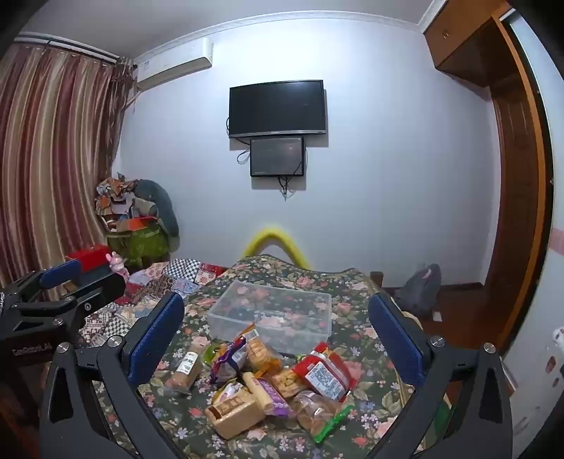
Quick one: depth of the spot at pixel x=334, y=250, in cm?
165
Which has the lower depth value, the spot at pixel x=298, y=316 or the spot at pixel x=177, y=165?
spot at pixel x=298, y=316
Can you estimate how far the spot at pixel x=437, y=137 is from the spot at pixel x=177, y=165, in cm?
220
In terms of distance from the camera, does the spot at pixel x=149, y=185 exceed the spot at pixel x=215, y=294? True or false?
true
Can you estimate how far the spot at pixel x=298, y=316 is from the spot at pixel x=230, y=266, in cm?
138
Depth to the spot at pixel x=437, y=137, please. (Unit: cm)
126
